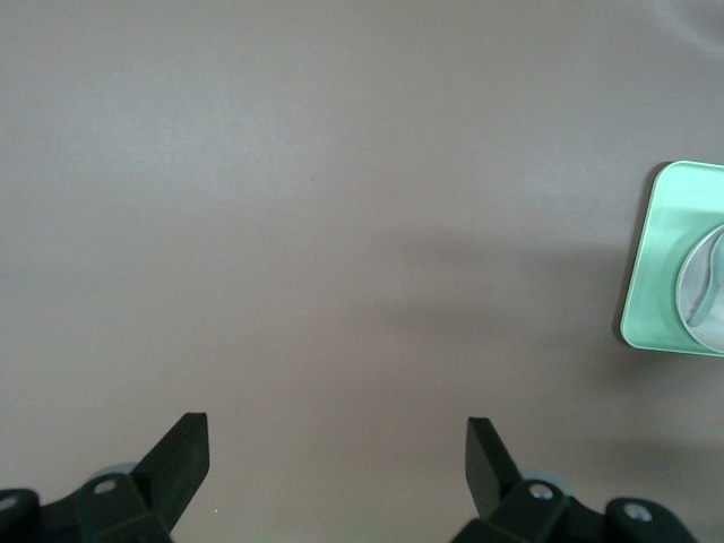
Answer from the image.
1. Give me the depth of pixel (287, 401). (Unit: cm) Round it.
around 62 centimetres
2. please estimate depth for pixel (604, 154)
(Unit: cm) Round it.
around 59 centimetres
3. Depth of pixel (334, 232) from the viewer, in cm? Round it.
around 59 centimetres
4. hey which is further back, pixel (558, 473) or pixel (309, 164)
pixel (558, 473)
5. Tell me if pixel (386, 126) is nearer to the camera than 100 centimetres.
yep
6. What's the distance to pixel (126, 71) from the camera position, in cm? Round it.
around 54 centimetres
